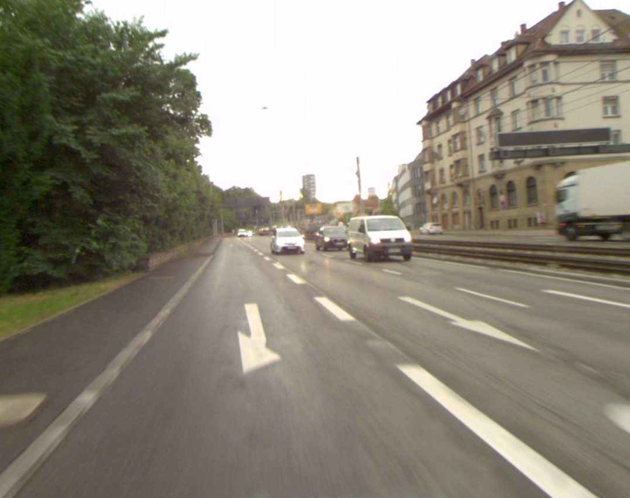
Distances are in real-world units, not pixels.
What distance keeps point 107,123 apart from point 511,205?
4829 centimetres

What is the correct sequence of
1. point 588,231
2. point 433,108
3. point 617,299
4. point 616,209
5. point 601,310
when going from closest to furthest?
point 601,310
point 617,299
point 616,209
point 588,231
point 433,108

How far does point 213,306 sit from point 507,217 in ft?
170

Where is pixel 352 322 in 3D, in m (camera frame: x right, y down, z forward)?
(0.58, 1.29, 9.61)

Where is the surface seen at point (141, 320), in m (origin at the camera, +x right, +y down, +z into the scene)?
(-3.27, 1.32, 9.60)

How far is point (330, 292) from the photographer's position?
1399 centimetres

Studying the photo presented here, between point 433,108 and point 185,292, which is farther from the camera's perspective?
point 433,108

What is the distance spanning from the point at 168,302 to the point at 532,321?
738cm

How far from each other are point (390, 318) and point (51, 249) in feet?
33.9

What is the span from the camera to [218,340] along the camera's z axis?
798 centimetres

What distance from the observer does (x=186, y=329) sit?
9021 mm

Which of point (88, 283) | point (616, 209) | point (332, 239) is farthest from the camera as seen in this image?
point (332, 239)

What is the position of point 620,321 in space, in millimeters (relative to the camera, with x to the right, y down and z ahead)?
(4861, 1165, 9285)

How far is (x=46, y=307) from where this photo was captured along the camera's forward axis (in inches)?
430

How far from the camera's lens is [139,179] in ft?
54.5

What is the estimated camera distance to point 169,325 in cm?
934

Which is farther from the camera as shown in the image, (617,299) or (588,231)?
(588,231)

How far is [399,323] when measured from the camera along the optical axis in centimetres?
946

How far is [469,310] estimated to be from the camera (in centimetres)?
1064

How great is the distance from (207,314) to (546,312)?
6.32 m

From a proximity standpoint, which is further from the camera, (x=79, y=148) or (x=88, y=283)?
(x=88, y=283)

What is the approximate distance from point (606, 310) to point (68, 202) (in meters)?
13.7

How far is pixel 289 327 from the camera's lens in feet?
29.9
